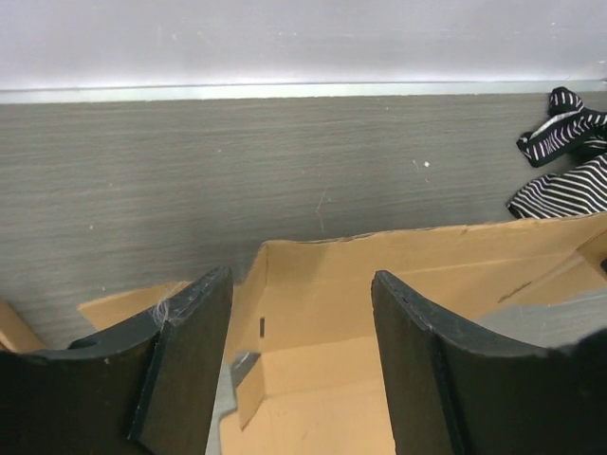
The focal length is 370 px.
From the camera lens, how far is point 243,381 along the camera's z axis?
1.336 ft

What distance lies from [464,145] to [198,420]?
53.7cm

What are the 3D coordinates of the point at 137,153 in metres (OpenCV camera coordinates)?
(-0.202, -0.092, 0.446)

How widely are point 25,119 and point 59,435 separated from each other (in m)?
0.50

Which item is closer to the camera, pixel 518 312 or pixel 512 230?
pixel 512 230

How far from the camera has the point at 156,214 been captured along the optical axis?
1.440 ft

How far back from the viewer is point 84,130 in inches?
17.29

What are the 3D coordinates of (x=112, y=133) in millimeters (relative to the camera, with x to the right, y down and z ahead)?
(-231, -116, 445)

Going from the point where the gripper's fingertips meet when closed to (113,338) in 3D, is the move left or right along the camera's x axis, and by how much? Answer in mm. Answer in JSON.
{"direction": "left", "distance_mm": 37}

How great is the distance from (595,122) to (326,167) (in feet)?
1.35

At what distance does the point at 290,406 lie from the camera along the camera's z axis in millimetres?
417

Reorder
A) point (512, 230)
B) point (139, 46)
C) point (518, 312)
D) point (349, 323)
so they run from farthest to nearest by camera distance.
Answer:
1. point (518, 312)
2. point (139, 46)
3. point (349, 323)
4. point (512, 230)

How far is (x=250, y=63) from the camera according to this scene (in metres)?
0.46

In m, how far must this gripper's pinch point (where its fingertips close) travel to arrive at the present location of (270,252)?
0.06

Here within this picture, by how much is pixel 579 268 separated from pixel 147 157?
467 mm

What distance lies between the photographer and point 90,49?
40.1 cm

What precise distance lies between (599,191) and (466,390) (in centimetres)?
58.7

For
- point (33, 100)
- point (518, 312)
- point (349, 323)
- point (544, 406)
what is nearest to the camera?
point (544, 406)

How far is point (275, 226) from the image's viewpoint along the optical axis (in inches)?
18.25

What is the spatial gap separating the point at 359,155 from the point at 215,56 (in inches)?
8.63

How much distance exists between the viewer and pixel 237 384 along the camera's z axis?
409 mm

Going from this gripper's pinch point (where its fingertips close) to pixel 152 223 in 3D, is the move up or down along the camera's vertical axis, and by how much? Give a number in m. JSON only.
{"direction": "up", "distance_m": 0.024}

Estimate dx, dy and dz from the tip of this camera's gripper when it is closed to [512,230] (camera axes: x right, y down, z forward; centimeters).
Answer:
(13.6, -1.6, 8.6)

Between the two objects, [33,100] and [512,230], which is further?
[33,100]

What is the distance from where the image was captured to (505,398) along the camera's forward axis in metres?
0.05

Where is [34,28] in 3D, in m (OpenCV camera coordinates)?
(-0.267, -0.198, 0.363)

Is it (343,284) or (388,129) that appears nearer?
(343,284)
